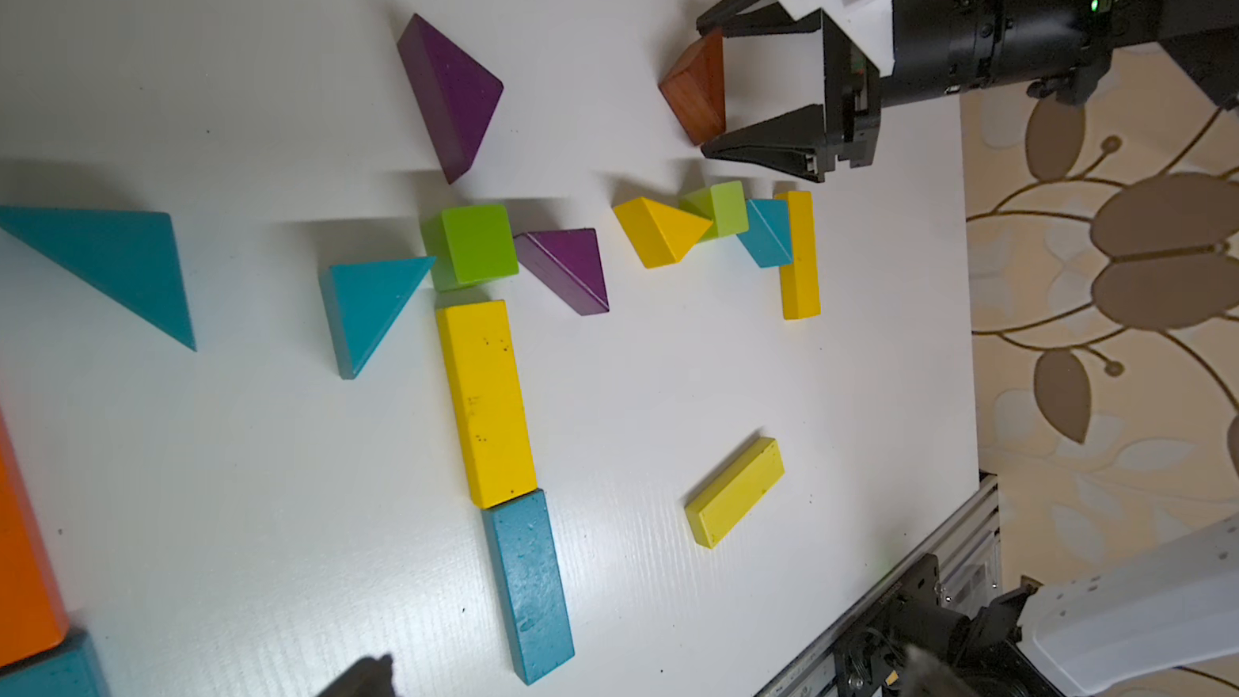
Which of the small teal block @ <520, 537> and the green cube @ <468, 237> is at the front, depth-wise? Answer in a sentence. Checking the small teal block @ <520, 537> against the green cube @ <468, 237>, the one with less depth is the green cube.
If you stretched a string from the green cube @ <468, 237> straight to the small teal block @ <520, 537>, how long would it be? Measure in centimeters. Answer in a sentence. Between the green cube @ <468, 237> and the small teal block @ <520, 537>, the distance is 13.5 cm.
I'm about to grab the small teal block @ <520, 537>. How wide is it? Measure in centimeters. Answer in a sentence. The physical width of the small teal block @ <520, 537> comes out to 3.1 cm.
